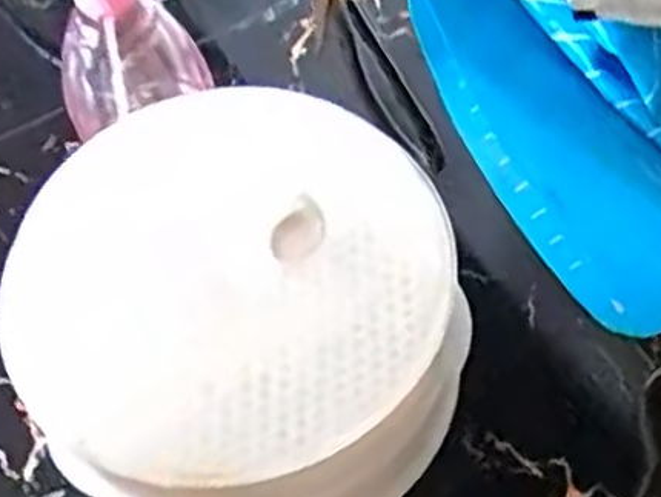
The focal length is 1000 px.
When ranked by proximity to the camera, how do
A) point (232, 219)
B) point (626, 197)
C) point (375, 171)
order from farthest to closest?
point (375, 171) > point (232, 219) > point (626, 197)

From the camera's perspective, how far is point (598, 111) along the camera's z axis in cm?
32.3

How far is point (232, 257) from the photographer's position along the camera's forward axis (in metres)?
0.425

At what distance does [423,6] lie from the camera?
338 millimetres

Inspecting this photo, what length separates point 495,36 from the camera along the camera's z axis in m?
0.338

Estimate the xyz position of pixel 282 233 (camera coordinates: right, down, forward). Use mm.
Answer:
(-20, -7, 430)

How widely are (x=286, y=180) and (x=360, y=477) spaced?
0.139 meters

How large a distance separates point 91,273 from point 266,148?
9.1cm

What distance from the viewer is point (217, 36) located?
0.737m

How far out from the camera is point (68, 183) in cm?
46.3

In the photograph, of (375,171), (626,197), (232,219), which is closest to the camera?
(626,197)

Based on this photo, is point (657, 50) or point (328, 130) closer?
point (657, 50)

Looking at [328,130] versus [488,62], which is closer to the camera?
[488,62]

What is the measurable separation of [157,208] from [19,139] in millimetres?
317

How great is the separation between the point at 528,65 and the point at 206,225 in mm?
155

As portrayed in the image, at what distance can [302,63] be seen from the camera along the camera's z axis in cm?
70.3

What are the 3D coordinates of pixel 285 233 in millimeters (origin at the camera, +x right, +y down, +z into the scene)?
(-19, -7, 430)

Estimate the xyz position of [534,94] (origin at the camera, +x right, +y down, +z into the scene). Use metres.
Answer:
(0.068, -0.052, 0.330)

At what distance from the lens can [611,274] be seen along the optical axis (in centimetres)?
31.2

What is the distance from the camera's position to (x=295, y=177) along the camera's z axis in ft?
1.449

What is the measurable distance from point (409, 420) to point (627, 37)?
21.2 cm

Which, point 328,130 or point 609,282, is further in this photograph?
point 328,130

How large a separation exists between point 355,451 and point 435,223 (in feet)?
0.356
